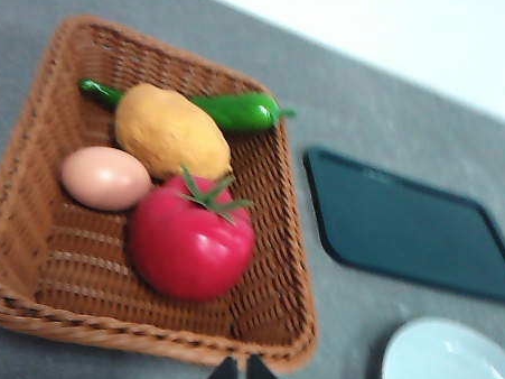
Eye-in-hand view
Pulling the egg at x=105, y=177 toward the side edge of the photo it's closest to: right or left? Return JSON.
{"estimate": "left"}
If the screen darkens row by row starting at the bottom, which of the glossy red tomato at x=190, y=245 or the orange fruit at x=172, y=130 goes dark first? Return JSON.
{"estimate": "the glossy red tomato"}
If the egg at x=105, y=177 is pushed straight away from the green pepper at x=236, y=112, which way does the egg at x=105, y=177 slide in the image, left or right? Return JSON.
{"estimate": "left"}
